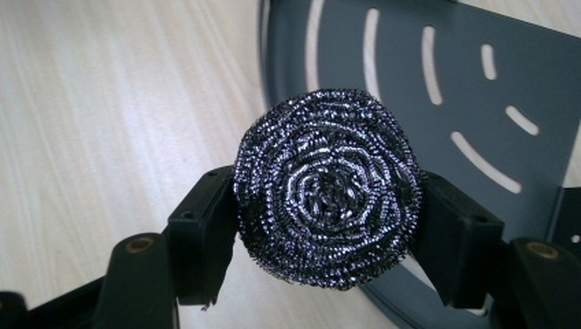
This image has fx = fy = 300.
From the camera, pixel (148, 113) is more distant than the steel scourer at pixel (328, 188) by 5.6 inches.
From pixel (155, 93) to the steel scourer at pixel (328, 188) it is 7.3 inches.
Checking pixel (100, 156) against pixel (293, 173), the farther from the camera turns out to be pixel (100, 156).
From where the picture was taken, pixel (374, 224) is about 2.6 inches away.
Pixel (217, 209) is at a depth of 2.8 inches.
